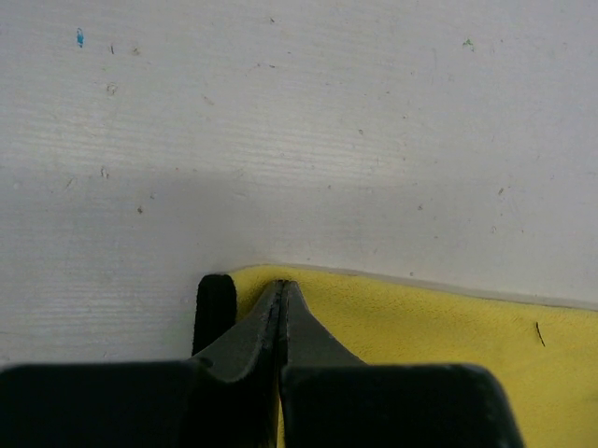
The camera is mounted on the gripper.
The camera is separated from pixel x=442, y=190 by 168 millimeters.
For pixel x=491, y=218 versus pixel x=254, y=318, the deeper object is pixel x=491, y=218.
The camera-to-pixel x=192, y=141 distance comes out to 140 millimeters.
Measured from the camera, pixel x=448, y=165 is 168 millimeters away.
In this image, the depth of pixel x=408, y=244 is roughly 166 millimeters.
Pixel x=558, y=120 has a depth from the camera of 180 millimeters.
